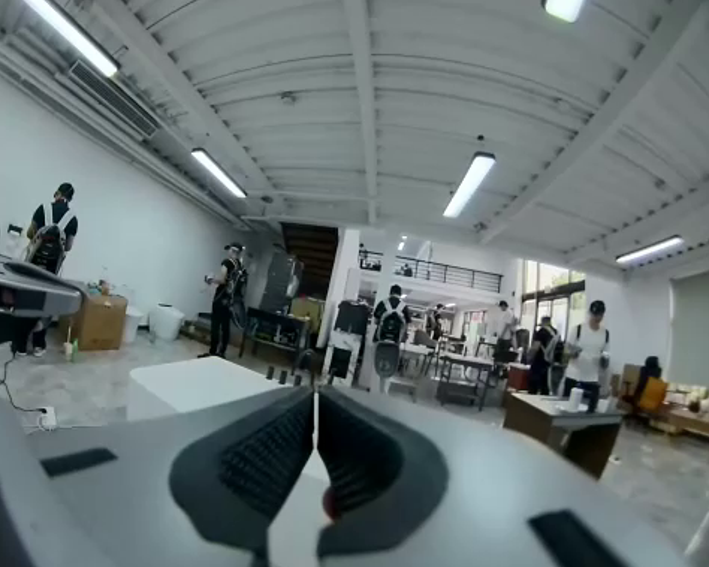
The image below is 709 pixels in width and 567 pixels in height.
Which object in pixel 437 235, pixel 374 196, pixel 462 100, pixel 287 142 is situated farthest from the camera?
pixel 437 235

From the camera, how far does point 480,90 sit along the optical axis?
125.2 centimetres

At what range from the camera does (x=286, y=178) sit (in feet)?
10.130

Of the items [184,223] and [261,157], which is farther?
[184,223]

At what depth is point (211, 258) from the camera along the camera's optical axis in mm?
4078

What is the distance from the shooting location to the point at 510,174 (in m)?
2.082

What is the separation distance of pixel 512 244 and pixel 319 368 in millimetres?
3812

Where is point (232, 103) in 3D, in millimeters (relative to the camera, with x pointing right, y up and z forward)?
(-1140, 1766, 1640)

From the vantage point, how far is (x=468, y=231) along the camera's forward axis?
11.862ft

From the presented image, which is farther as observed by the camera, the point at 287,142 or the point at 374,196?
the point at 374,196

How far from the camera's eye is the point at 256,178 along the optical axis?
112.35 inches

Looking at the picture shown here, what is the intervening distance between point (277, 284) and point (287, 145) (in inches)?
97.68

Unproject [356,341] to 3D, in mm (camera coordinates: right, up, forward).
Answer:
(39, -807, 3110)

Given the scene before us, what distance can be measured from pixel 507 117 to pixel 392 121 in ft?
3.192

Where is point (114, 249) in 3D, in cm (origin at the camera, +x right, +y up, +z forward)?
(-329.7, 44.6, 209.7)

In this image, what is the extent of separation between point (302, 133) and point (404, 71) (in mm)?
1245

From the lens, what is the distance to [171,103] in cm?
149.4

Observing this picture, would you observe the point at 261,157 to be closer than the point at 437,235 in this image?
Yes

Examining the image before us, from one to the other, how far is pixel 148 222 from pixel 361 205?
3.432m

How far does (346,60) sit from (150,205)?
3.392 meters

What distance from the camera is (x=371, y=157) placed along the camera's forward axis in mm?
2126

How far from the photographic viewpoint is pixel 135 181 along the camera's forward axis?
2.183m

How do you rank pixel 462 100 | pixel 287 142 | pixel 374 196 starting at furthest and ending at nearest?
pixel 374 196 > pixel 287 142 > pixel 462 100
